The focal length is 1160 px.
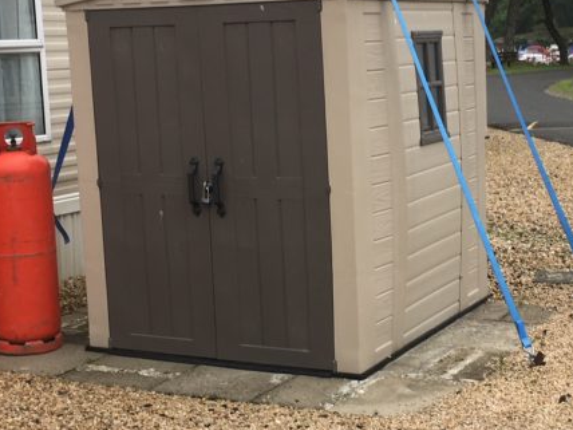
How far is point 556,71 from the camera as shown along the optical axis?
126 feet

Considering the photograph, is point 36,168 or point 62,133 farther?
point 62,133

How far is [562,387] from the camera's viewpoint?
17.9ft

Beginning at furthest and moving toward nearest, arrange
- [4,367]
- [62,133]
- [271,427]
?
[62,133], [4,367], [271,427]

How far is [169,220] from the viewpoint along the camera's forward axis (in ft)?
19.7

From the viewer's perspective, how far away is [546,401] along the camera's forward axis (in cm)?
527

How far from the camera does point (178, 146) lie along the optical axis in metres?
5.92

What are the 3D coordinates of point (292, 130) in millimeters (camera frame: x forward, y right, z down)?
(5596, 31, -407)

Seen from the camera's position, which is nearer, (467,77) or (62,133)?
(467,77)

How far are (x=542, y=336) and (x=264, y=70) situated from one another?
218 centimetres

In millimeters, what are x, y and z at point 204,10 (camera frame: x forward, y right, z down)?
(5730, -402, -1007)

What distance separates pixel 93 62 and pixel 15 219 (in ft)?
3.05

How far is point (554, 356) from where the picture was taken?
19.5 feet

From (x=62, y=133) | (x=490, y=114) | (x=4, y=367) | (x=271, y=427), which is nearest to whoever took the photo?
(x=271, y=427)

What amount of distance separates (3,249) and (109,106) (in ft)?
3.16

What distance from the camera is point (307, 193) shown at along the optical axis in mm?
5606

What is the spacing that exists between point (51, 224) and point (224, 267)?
1.11m

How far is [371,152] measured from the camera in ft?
18.2

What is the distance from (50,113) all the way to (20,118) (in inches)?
9.6

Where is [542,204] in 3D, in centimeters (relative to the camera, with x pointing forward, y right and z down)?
(1103, 247, -10)

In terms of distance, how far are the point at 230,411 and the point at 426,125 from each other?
6.16ft

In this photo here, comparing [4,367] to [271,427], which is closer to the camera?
[271,427]

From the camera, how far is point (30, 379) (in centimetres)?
598
